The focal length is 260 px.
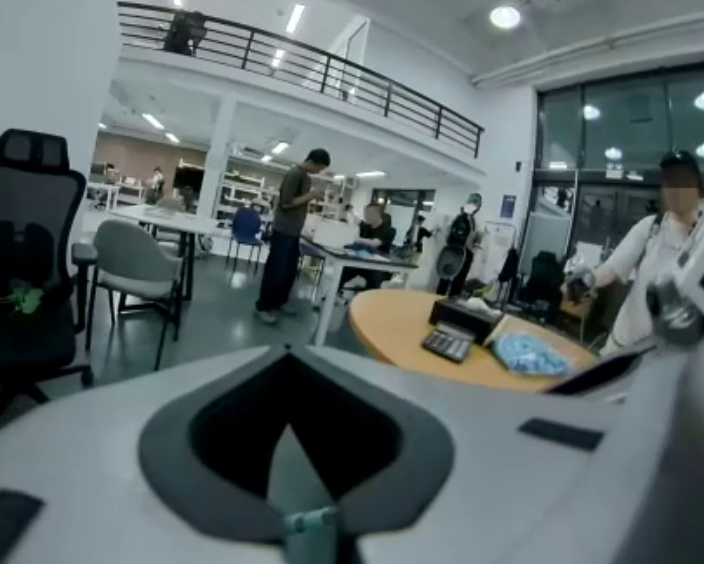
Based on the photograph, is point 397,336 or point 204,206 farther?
point 204,206

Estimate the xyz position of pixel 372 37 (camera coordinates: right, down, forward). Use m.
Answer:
(0.592, -4.113, 3.357)

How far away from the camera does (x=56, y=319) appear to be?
56.6 centimetres

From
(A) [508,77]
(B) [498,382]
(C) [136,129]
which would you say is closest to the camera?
(B) [498,382]

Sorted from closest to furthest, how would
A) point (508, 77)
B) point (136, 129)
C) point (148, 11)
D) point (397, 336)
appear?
point (397, 336)
point (148, 11)
point (136, 129)
point (508, 77)

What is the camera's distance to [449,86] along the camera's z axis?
427.2cm

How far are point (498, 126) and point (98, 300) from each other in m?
6.640

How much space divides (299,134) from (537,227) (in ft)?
15.183

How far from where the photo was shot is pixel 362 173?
17.354ft

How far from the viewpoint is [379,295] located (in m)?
1.092

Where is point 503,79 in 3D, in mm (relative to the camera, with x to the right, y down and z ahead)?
(3274, -3757, 4083)

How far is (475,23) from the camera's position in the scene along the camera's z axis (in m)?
3.154

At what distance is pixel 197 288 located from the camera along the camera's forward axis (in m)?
2.211

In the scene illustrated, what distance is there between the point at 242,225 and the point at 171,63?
231.0cm

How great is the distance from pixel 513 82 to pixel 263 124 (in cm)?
509.0

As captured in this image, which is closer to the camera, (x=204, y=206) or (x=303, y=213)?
(x=303, y=213)

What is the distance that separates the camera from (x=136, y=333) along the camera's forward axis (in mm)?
1298

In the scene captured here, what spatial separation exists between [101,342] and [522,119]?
6591mm

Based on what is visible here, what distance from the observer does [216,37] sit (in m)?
2.420

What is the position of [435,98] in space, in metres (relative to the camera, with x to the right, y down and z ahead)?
(1.742, -3.320, 4.196)

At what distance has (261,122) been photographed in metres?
3.471

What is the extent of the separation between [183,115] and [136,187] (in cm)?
150.8

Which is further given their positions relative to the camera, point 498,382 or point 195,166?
point 195,166
